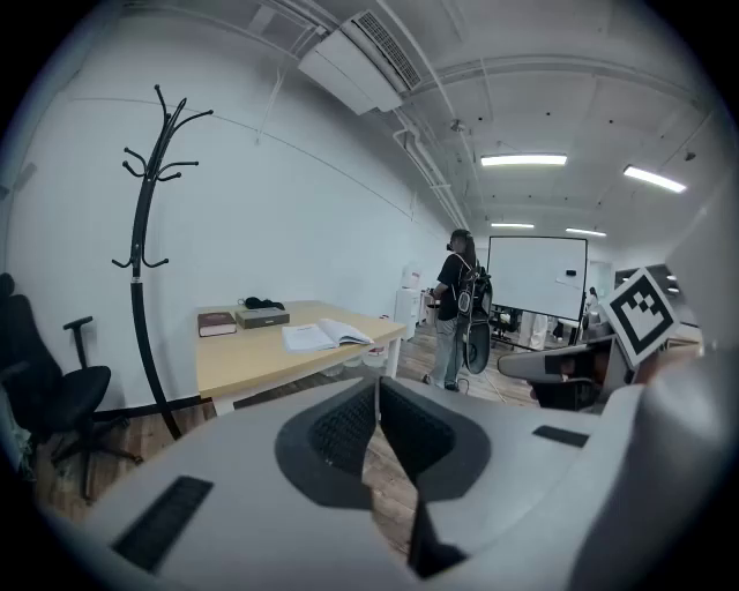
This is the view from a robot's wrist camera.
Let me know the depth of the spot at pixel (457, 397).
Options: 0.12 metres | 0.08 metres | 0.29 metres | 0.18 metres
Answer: 0.08 metres
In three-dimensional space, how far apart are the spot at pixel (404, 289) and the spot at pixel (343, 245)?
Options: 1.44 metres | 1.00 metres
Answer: 1.44 metres
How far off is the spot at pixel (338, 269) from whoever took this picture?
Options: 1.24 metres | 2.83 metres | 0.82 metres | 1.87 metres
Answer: 1.87 metres
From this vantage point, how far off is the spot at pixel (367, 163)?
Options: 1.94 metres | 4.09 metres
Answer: 1.94 metres
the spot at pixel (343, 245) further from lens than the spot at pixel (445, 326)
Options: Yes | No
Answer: Yes
